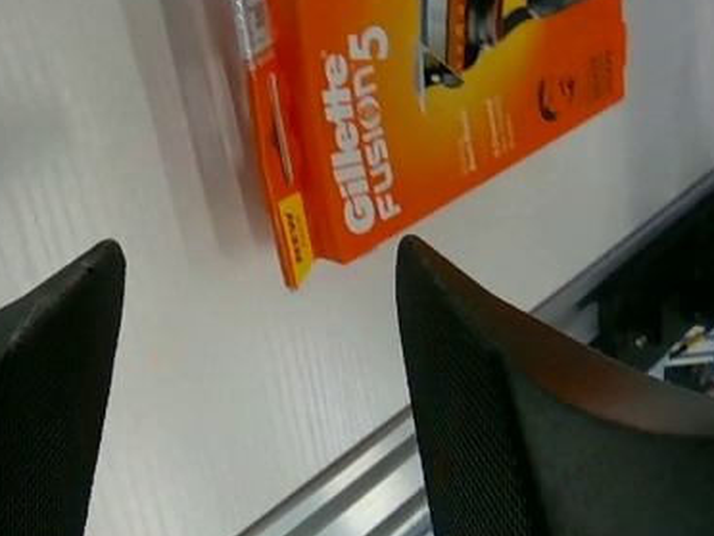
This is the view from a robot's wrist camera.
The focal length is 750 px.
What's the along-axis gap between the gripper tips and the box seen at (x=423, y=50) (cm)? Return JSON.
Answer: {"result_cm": 10.9}
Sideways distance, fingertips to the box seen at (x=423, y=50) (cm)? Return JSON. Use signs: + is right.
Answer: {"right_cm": 5.7}
